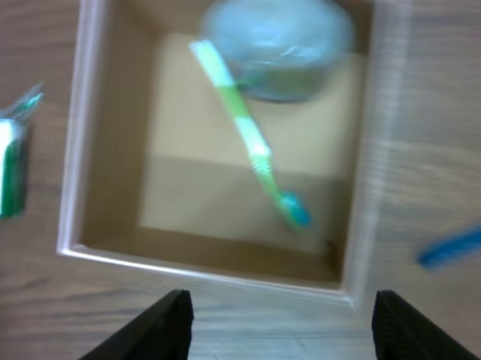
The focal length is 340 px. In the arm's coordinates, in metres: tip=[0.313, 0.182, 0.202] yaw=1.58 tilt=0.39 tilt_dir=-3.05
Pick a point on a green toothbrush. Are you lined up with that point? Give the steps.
Green toothbrush: pixel (287, 202)
Going straight down, the gripper lands at: (285, 216)
Offset right in the picture ≈ 0.001 m
Offset up in the picture ≈ 0.013 m
Picture right, in the arm's axes = (cos(yaw), sin(yaw)) = (cos(1.58), sin(1.58)) = (-0.009, 1.000)
Picture up, in the arm's axes = (-sin(yaw), cos(yaw)) = (-1.000, -0.009)
Move = offset right × picture right + offset up × picture up = 0.001 × (-0.009, 1.000) + 0.013 × (-1.000, -0.009) = (-0.013, 0.001) m
Target = tip + move = (0.313, 0.182) + (-0.013, 0.001) = (0.300, 0.183) m
Distance to move = √((-0.013)² + 0.001²) = 0.013 m
Lined up (within 0.02 m)? 0.013 < 0.02, so yes
